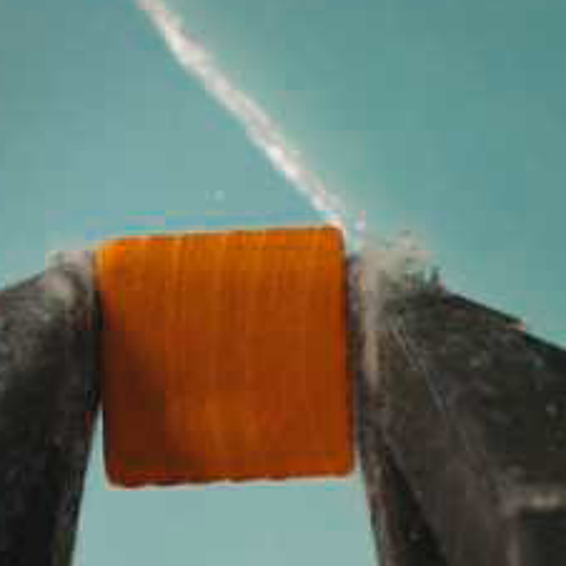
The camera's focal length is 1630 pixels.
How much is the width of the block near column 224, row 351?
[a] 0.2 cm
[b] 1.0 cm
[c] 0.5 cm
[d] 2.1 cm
[d]
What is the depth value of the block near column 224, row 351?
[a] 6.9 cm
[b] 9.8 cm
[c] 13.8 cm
[c]
